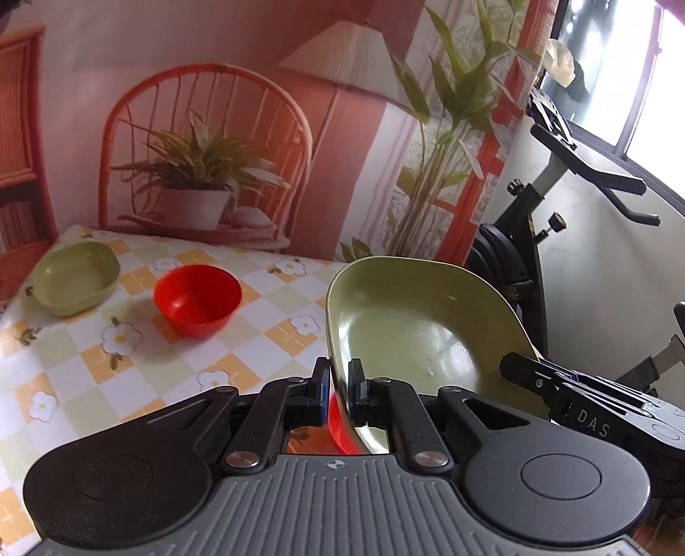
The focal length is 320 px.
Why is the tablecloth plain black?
The tablecloth isn't black; it has a light checked pattern with flowers.
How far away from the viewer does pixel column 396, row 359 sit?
19.4 cm.
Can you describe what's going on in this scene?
A black gripper is holding a glossy green bowl over a table covered with a checked, flowered cloth, where other bowls in green and red are sitting. Behind the table is a backdrop picturing a chair, a lamp and leafy plants. An exercise bike stands by a window on the right.
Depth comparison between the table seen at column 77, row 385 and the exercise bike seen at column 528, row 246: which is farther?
The exercise bike.
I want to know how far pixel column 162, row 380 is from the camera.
31.3 cm.
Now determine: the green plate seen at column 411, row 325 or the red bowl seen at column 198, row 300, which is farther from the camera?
The red bowl.
